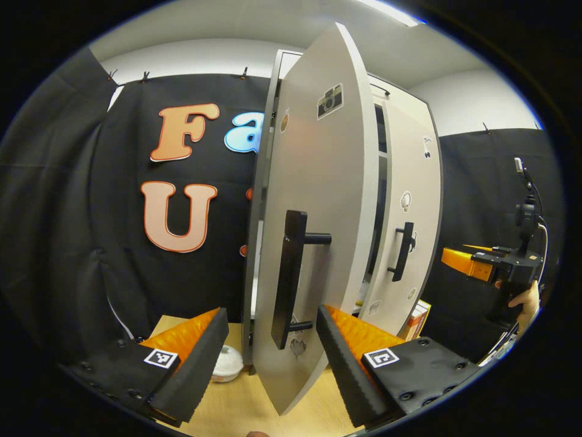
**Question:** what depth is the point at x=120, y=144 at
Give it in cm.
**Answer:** 48.4 centimetres

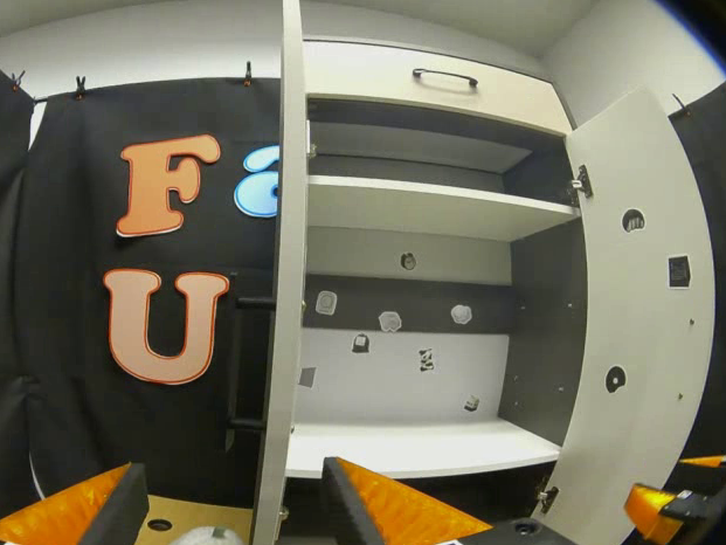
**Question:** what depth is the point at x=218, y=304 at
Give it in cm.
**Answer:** 82.8 centimetres

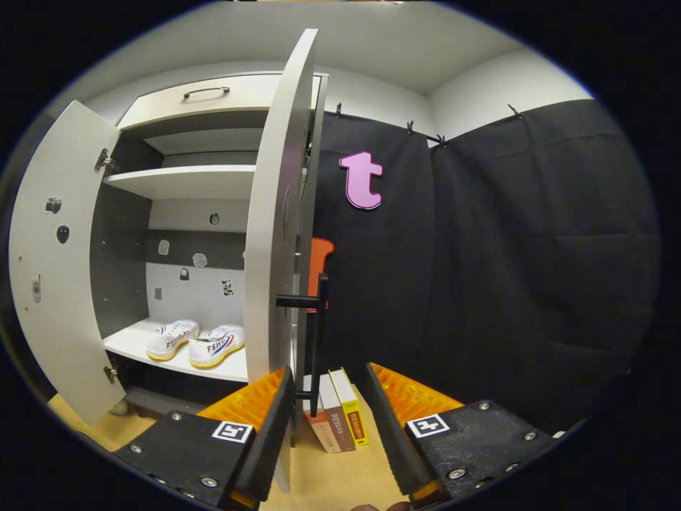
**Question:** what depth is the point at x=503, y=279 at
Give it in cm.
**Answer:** 69.7 centimetres

